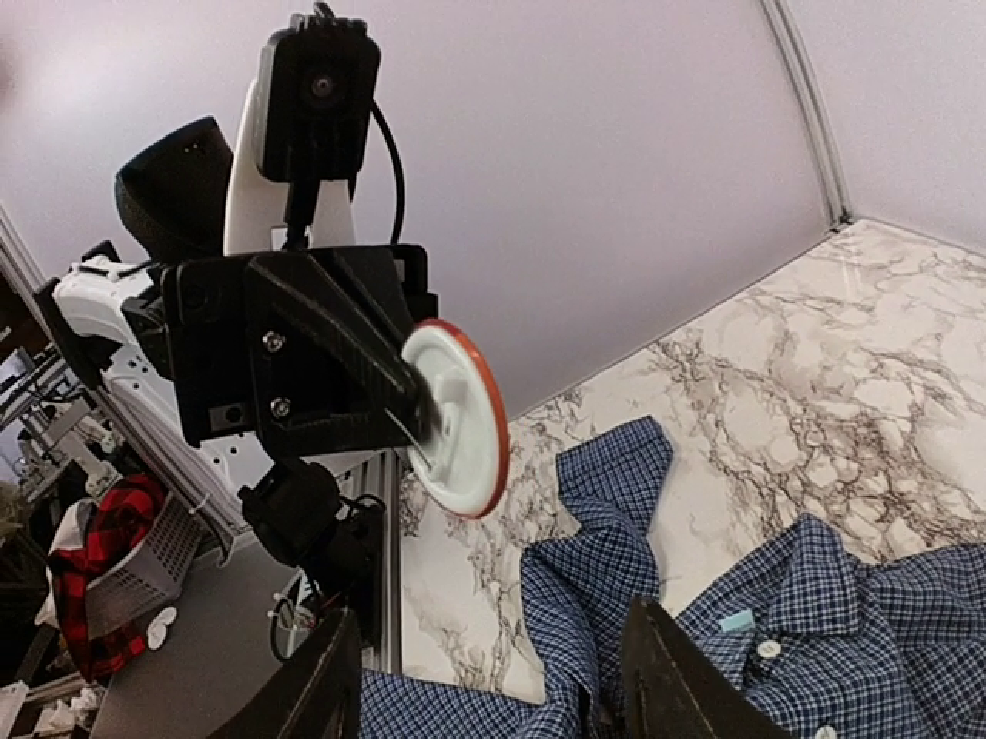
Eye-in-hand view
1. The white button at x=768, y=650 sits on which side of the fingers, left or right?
right
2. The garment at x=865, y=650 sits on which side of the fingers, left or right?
right
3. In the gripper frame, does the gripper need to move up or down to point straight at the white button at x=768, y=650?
down
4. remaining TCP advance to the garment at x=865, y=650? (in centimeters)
4.2 centimeters
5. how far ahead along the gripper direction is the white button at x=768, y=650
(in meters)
0.068 meters
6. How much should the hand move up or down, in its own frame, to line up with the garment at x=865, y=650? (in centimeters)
down: 11.4 centimeters
